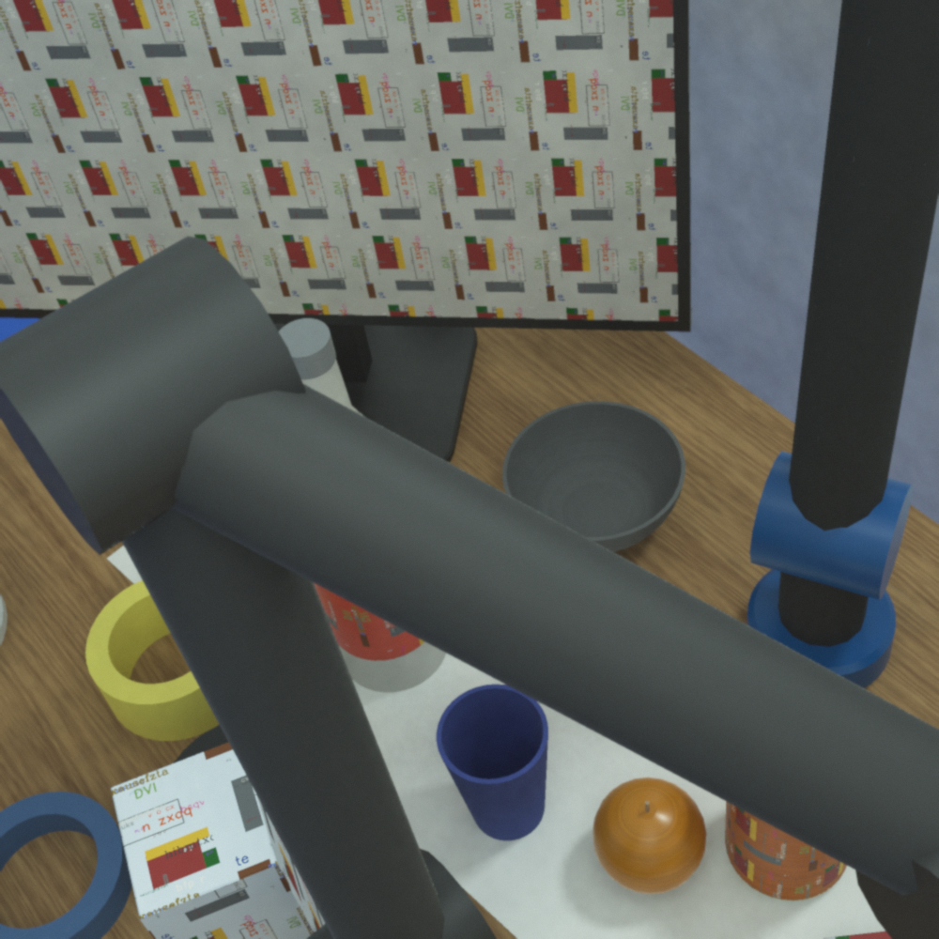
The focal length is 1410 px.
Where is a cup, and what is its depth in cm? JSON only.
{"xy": [497, 748], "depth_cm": 88.5}
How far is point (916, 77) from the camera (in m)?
0.61
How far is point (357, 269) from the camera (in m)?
1.03
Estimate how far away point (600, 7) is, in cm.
83.8
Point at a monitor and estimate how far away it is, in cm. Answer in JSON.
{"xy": [360, 169], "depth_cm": 96.2}
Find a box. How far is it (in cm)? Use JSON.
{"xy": [209, 854], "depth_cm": 69.0}
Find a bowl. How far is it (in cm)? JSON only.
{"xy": [598, 470], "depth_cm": 105.7}
